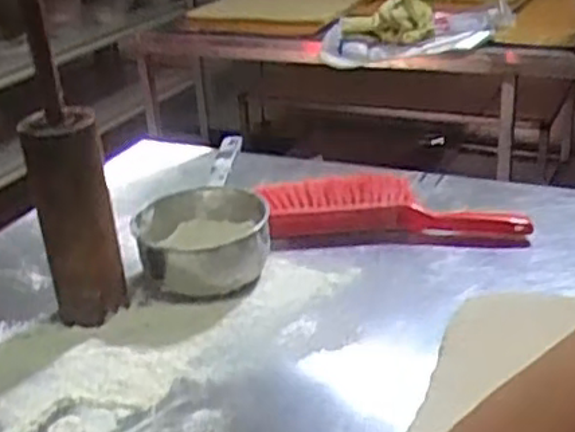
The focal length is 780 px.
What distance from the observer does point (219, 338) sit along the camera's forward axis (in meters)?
0.867

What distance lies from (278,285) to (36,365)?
11.57 inches

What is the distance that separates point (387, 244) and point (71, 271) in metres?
0.401

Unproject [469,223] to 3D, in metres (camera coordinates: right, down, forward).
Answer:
(0.238, 0.010, 1.024)

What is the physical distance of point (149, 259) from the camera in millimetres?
935

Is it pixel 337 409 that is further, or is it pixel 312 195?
pixel 312 195

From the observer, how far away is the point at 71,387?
80.8cm

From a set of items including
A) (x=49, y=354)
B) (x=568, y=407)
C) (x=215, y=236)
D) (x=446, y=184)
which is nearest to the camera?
(x=568, y=407)

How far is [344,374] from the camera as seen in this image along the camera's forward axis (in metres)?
0.810

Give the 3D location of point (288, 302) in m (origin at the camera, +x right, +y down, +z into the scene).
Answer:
(0.001, 0.102, 0.922)

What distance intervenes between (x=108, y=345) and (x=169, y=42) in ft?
5.555

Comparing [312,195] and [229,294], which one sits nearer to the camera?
[229,294]

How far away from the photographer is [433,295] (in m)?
0.916

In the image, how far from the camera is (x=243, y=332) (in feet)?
2.878

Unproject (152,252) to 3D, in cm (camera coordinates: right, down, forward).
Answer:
(-16.1, 4.4, 93.2)

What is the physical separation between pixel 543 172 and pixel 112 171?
1.765 metres

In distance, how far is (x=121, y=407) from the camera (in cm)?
77.5

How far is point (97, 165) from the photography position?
0.837 m

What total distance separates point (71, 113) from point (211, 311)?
277mm

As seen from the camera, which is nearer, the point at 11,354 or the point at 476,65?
the point at 11,354

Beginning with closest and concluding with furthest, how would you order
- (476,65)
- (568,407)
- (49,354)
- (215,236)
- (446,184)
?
(568,407) → (49,354) → (215,236) → (446,184) → (476,65)

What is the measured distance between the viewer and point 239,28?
238.0 cm

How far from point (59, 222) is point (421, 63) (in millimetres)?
1231
